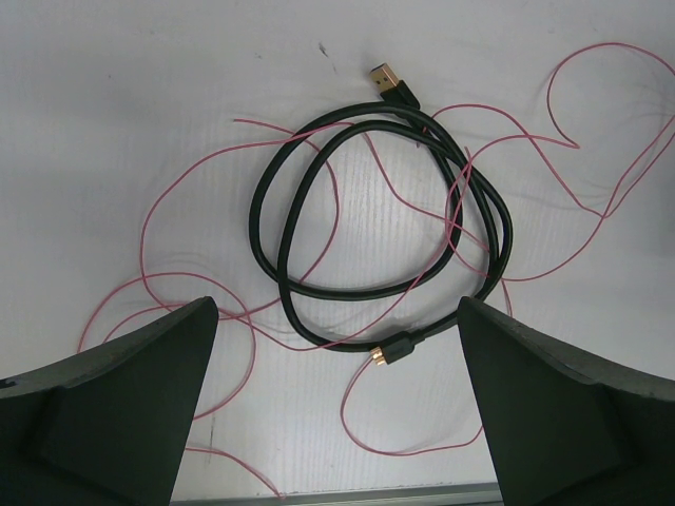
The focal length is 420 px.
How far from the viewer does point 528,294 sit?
0.898 feet

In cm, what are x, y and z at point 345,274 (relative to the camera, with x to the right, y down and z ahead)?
(0.3, 0.9, 24.5)

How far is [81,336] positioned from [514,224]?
26.0cm

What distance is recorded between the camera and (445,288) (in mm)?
260

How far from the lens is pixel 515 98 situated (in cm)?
24.2

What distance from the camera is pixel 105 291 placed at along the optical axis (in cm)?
21.9

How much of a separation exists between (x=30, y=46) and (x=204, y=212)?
106 millimetres

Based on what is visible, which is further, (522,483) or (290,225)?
(290,225)

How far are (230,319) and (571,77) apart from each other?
24.8 centimetres

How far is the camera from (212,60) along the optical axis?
20.5cm

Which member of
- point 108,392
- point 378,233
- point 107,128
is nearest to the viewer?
point 108,392

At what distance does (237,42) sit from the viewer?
0.206m

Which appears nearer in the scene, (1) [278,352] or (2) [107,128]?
(2) [107,128]

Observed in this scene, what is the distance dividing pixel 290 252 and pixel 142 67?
0.386 feet

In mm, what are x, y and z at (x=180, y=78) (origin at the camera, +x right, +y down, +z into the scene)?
(-79, -90, 204)

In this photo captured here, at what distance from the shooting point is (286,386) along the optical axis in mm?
253

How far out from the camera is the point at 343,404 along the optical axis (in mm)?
264

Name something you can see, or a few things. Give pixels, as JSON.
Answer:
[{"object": "cord", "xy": [406, 343]}]
